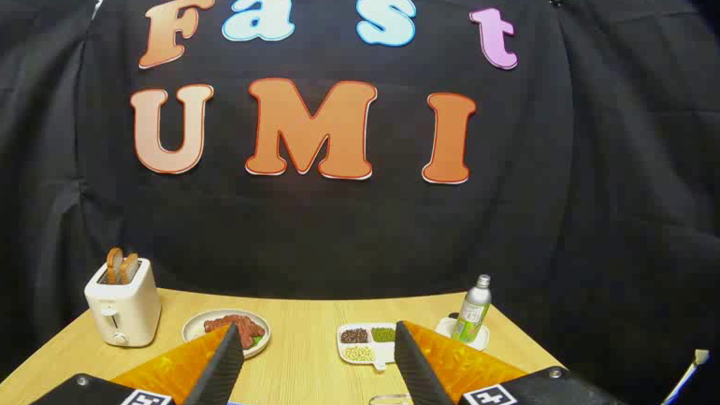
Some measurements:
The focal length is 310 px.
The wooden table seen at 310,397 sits 43 centimetres from the camera.
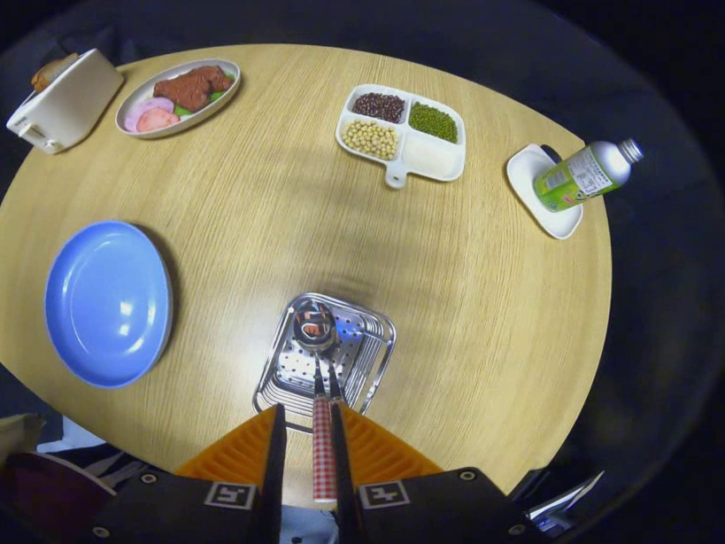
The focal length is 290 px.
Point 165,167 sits 27 centimetres from the camera.
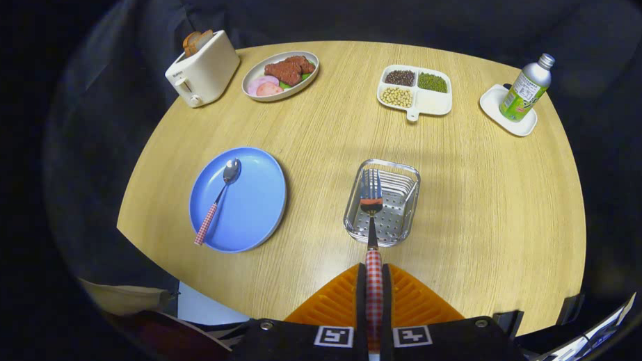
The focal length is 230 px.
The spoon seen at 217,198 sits 38 centimetres from the camera.
